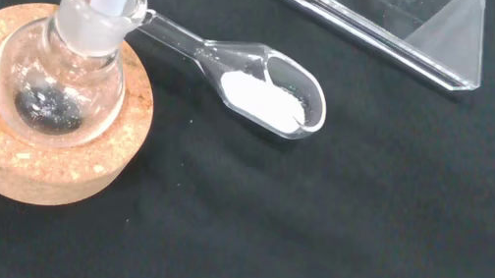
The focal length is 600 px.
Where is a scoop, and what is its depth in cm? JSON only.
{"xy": [262, 84], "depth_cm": 30.0}
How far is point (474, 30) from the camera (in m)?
0.40
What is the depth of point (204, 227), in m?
0.27
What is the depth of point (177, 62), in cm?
30.0
